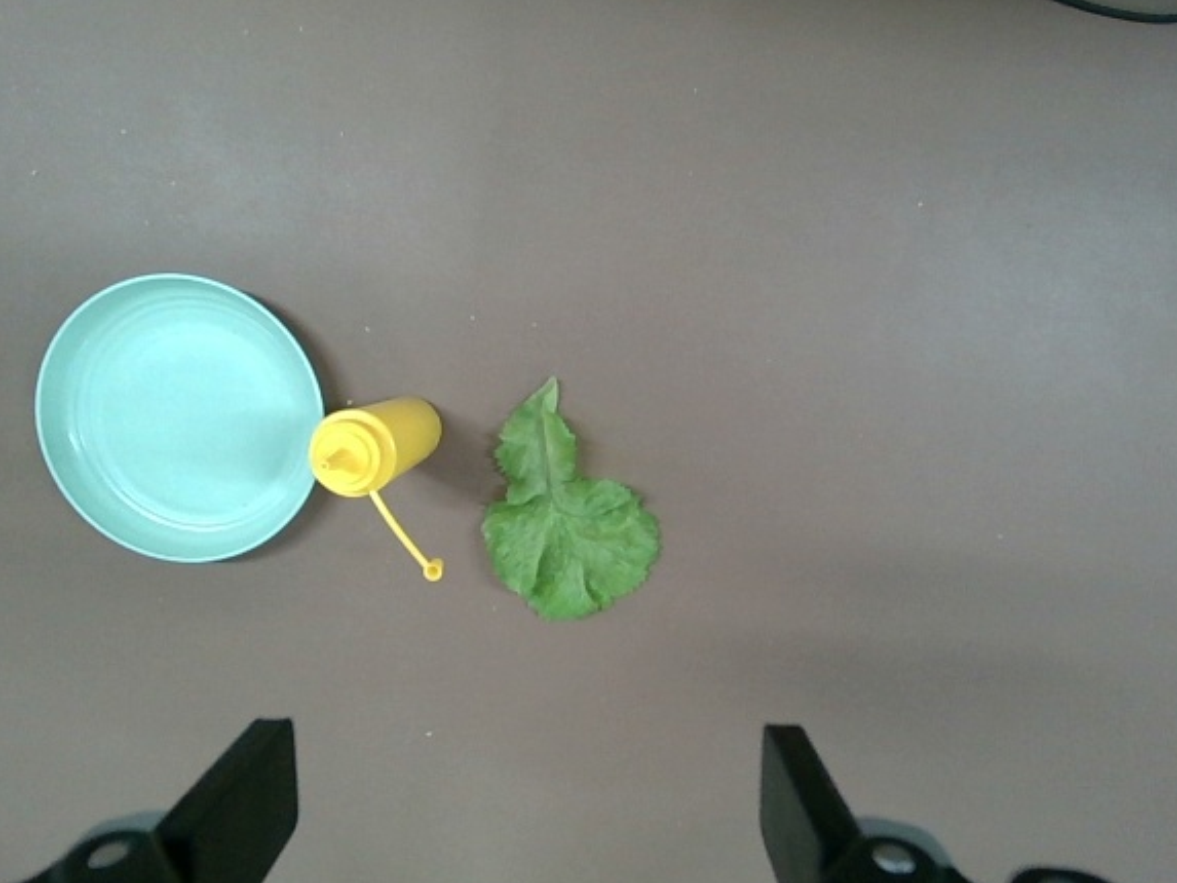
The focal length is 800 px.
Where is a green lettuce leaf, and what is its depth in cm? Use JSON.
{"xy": [572, 541], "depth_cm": 56.5}
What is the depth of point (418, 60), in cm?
52.7
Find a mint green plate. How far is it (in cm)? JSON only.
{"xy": [179, 399], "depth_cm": 55.8}
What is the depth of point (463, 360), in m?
0.557
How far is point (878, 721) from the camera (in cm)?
59.3
